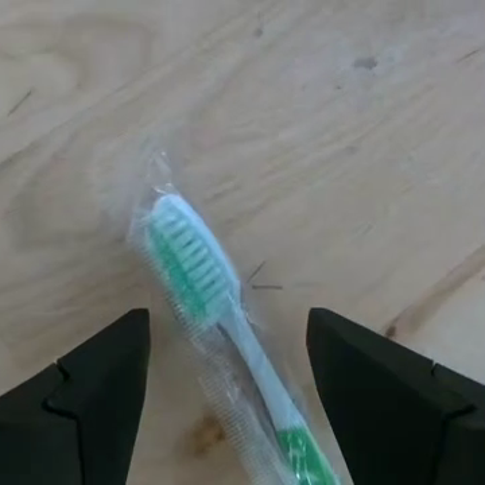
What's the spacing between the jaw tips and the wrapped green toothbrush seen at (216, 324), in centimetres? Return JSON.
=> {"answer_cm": 0.3}
